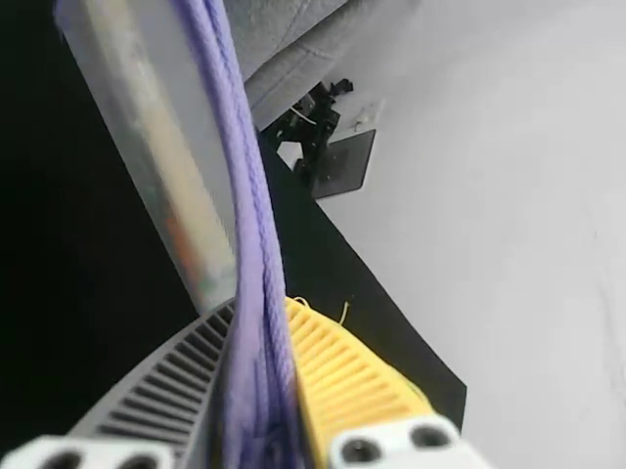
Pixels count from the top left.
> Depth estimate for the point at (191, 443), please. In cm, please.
8.3
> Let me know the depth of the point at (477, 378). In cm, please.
70.6
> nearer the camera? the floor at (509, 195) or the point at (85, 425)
point at (85, 425)
